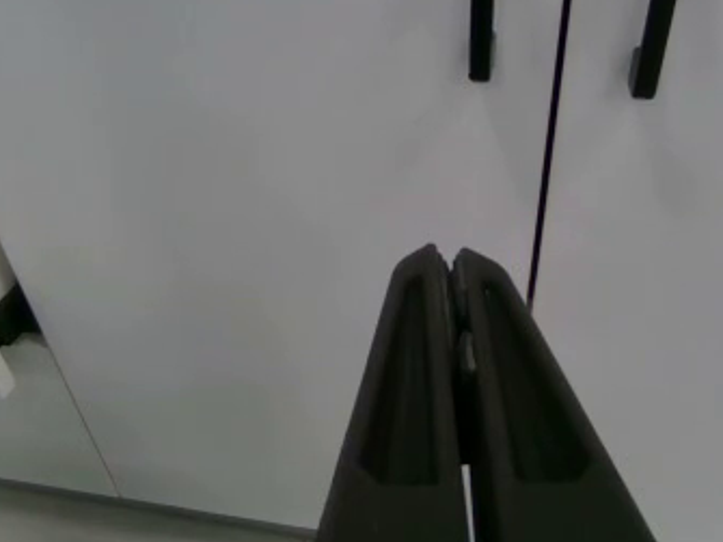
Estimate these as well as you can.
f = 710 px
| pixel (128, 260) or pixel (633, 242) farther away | Pixel (128, 260) |
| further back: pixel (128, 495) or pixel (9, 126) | Pixel (128, 495) |
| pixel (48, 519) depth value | 80.0 centimeters |
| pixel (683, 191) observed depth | 37.6 centimeters |
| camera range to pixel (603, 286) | 42.8 centimeters |
